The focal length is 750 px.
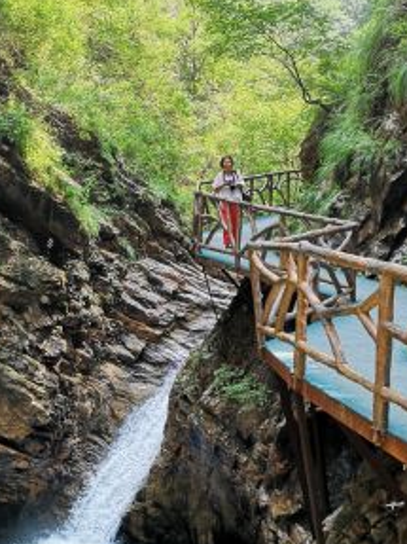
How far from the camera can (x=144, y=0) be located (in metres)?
27.4

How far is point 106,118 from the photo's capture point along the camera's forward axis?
66.1ft

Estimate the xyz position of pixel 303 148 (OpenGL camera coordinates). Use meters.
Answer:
(2.14, 2.67, -17.07)

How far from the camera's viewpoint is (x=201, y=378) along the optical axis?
12.9 metres

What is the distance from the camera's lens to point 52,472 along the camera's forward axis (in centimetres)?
1394

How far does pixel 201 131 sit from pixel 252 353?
16.2m

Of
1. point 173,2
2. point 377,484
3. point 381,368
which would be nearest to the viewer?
point 381,368

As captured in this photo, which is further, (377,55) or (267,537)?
(377,55)

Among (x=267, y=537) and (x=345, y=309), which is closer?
(x=345, y=309)

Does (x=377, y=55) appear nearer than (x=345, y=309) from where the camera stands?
No

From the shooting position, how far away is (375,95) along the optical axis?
13.7 metres

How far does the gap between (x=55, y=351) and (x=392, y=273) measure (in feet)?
34.2

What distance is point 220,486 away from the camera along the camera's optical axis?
12.6 meters

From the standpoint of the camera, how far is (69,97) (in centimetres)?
1881

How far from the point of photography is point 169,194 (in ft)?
71.5

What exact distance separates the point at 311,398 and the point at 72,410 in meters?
8.95

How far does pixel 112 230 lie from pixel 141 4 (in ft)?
40.0

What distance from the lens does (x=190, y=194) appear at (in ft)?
77.5

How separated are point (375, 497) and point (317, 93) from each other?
12.7 meters

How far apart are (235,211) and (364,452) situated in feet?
22.6

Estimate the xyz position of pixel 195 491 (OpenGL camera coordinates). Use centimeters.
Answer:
(-14, -388, -1312)

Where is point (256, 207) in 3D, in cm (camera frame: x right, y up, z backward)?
(72, 89, -1081)

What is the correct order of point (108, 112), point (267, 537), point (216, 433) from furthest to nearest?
point (108, 112) → point (216, 433) → point (267, 537)
